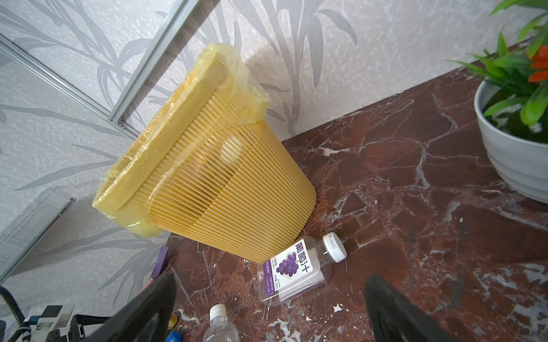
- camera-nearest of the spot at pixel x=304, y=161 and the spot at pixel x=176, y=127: The spot at pixel x=176, y=127.
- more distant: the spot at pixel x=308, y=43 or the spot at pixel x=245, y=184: The spot at pixel x=308, y=43.
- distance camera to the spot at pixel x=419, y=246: 25.6 cm.
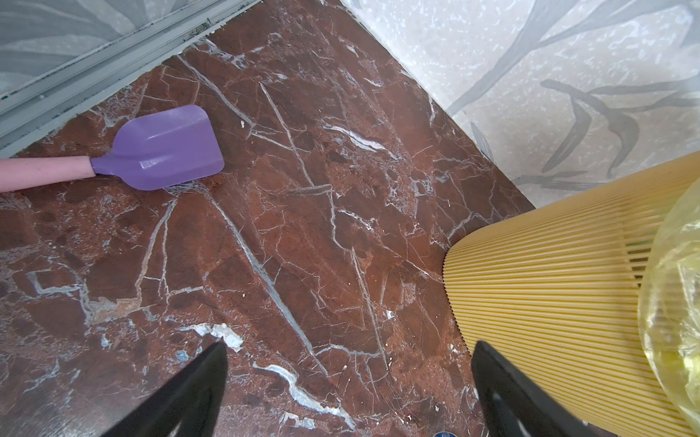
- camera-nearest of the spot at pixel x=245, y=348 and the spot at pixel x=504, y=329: The spot at pixel x=245, y=348.
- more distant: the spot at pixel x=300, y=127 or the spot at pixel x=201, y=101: The spot at pixel x=300, y=127.
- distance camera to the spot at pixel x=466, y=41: 40.2 cm.
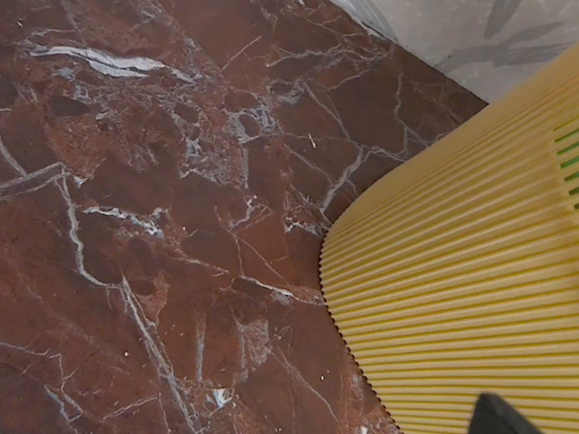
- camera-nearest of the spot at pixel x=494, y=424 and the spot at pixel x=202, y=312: The spot at pixel x=494, y=424.
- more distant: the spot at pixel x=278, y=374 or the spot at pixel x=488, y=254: The spot at pixel x=278, y=374.
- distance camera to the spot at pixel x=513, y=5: 53.1 cm.
